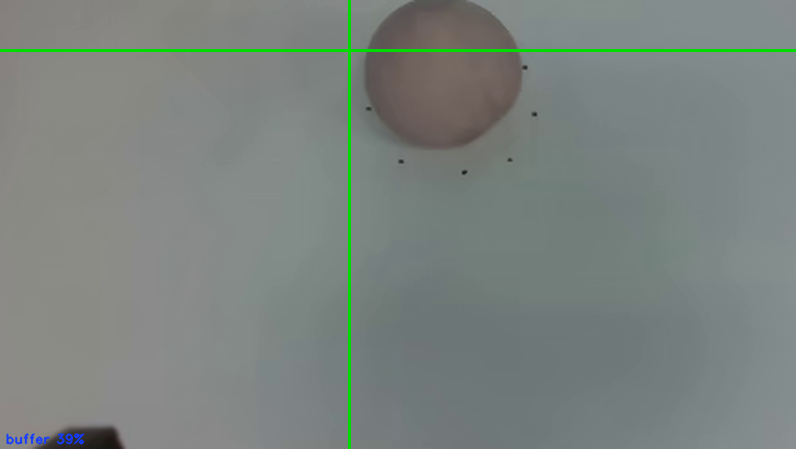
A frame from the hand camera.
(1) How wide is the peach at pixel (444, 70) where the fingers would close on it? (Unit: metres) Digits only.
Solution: 0.066
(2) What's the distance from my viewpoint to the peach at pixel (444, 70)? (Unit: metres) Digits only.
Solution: 0.473
